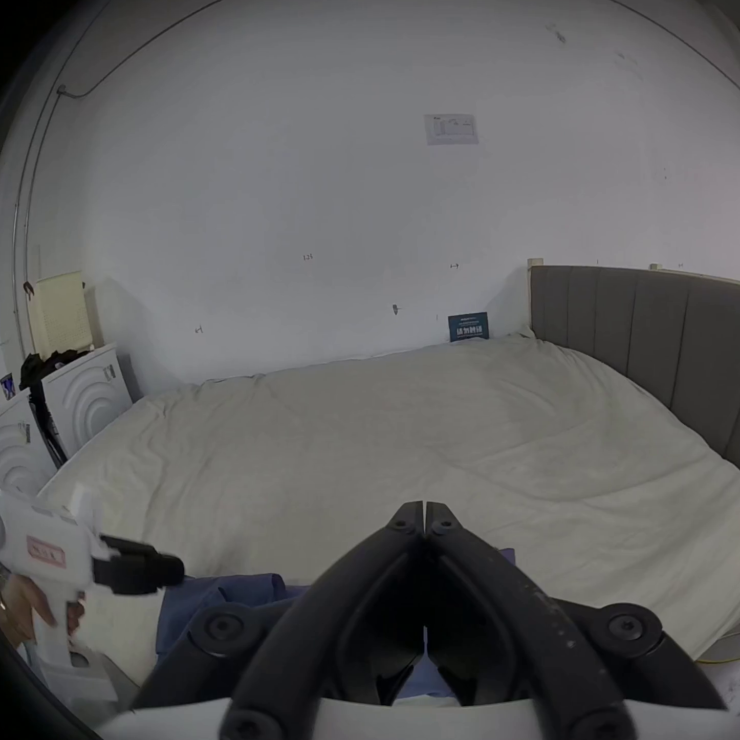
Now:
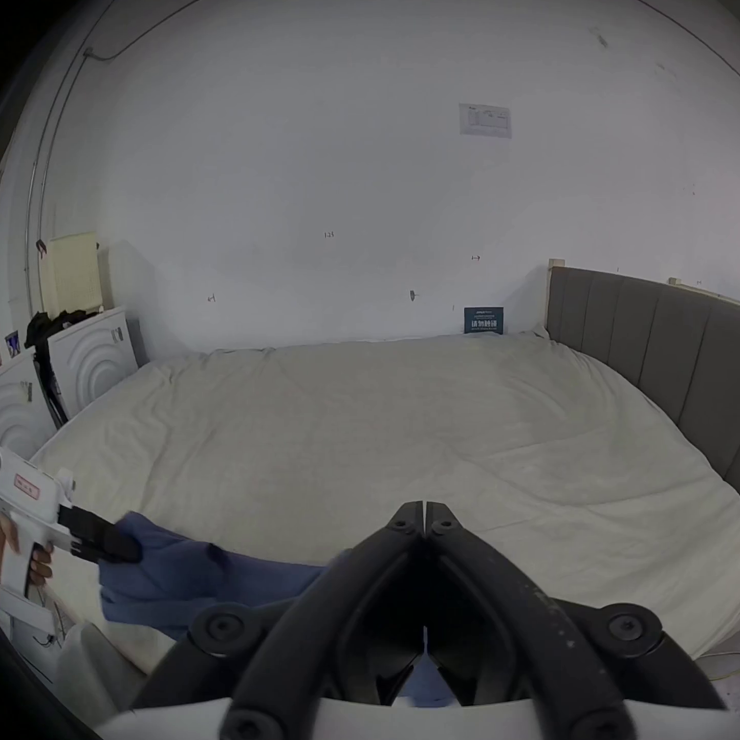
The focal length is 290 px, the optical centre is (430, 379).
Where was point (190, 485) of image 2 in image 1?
[188, 513]
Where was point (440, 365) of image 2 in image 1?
[427, 375]
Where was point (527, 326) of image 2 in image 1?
[512, 328]
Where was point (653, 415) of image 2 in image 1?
[644, 401]
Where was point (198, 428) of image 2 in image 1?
[193, 457]
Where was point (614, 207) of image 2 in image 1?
[587, 200]
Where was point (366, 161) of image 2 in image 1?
[338, 181]
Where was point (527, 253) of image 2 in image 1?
[505, 255]
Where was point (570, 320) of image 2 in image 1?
[554, 317]
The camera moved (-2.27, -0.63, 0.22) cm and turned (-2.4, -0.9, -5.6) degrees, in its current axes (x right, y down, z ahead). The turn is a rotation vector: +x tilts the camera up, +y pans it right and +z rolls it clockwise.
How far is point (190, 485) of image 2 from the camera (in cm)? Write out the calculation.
In image 1: (188, 513)
Lens distortion: too large to triangulate
Estimated depth ~ 39.2 cm
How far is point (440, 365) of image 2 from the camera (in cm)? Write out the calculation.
In image 1: (427, 375)
Lens distortion: small
With the camera's turn undone = (427, 375) rotated by (2.4, 0.9, 5.6) degrees = (433, 363)
Parallax in x = 433 - 440 = -7 px, too small to triangulate
Estimated depth ~ 88.1 cm
